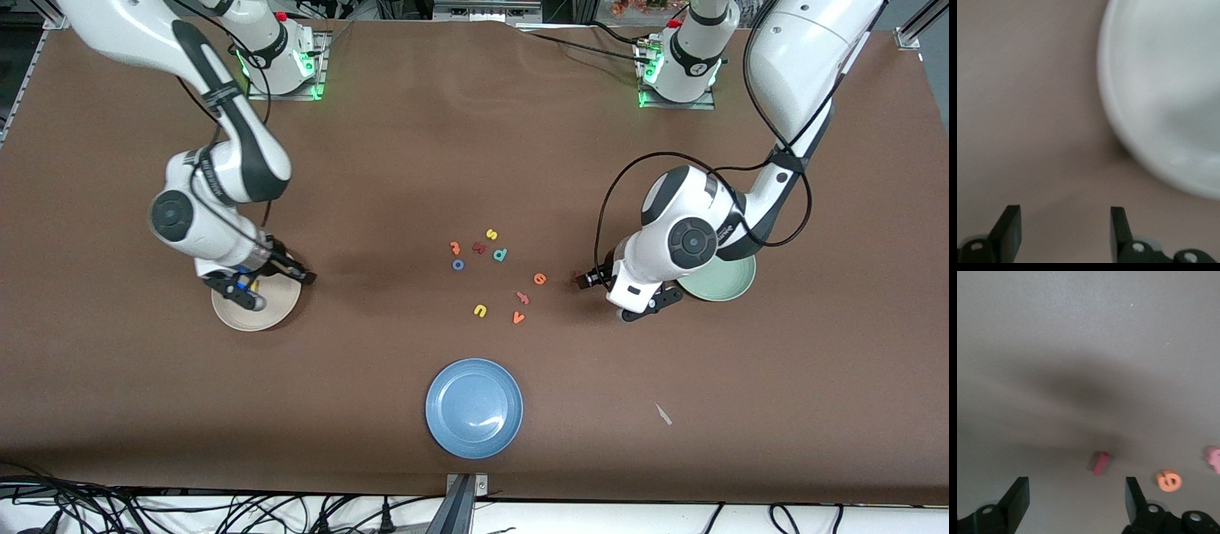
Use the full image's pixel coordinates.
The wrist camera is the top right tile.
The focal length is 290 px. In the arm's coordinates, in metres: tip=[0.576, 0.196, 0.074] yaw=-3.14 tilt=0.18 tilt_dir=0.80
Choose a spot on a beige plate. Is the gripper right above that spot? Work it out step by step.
Beige plate: pixel (1143, 124)
Going straight down, the gripper lands at: (1083, 166)
Error right in the image ≈ 0.046 m
Error up in the image ≈ 0.041 m
Image right, in the arm's axes = (cos(yaw), sin(yaw)) = (cos(-3.14), sin(-3.14)) = (-1.000, -0.002)
Image up, in the arm's axes = (-sin(yaw), cos(yaw)) = (0.002, -1.000)
Move = error right · image right + error up · image up = 0.046 · (-1.000, -0.002) + 0.041 · (0.002, -1.000) = (-0.046, -0.041) m
New position = tip + move = (0.576, 0.196) + (-0.046, -0.041) = (0.530, 0.155) m
Length of the move = √((-0.046)² + (-0.041)²) = 0.062 m
Lined up (within 0.02 m)? 0.062 ≥ 0.02, so no
